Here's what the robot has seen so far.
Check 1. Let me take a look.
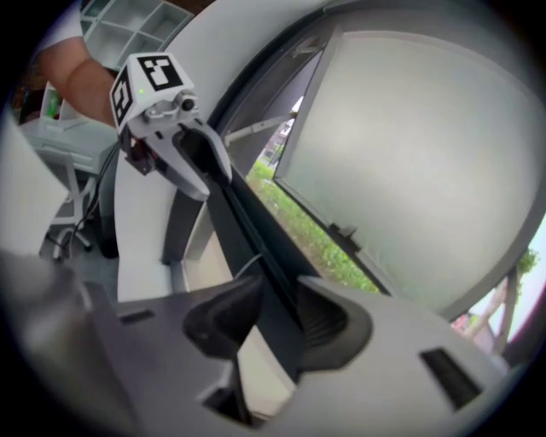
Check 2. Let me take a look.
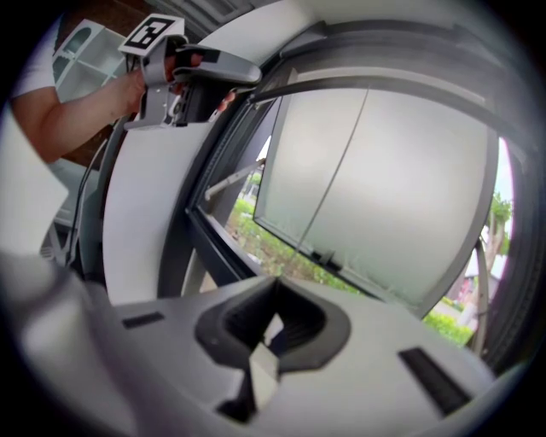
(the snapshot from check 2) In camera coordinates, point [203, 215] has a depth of 372 mm.
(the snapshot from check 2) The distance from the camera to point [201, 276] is 609 mm.
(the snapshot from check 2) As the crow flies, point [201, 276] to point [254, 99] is 857 mm.
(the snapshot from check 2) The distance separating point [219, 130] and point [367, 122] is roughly 507 mm.
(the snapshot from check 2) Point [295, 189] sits 515 mm from the camera.
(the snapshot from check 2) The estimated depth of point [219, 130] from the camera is 388 mm.
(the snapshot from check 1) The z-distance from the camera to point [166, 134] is 109 mm.
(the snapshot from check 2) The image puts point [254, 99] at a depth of 356 mm.
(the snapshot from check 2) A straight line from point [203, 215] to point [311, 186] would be 392 mm long.
